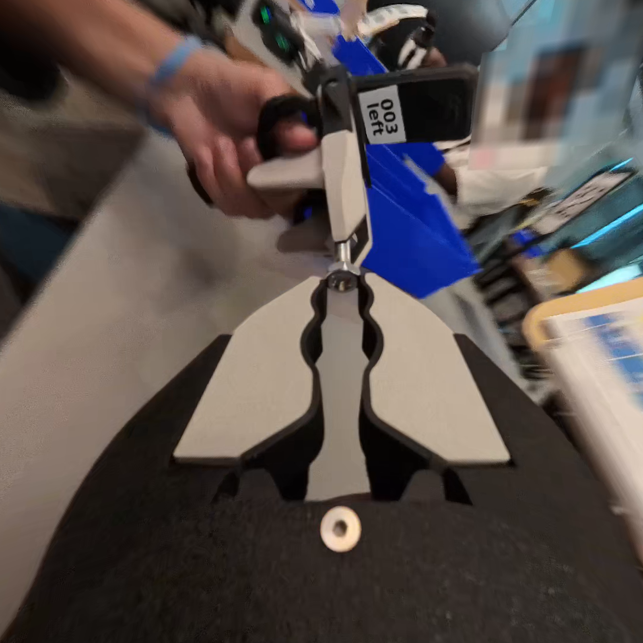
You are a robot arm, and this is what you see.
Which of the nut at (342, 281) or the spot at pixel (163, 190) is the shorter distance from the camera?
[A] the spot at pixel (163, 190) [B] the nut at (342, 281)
B
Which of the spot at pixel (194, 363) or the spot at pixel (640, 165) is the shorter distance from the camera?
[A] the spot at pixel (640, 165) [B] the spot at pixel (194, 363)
B
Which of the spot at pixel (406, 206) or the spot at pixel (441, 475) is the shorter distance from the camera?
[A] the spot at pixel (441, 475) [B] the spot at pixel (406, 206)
A
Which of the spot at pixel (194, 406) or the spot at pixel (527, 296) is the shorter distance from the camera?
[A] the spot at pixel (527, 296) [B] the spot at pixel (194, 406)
B
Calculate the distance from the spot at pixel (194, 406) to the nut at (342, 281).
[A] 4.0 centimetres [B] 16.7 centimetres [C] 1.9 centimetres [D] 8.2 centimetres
D
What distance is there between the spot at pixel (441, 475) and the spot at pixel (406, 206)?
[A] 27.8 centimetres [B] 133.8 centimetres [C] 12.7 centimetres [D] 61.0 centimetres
D
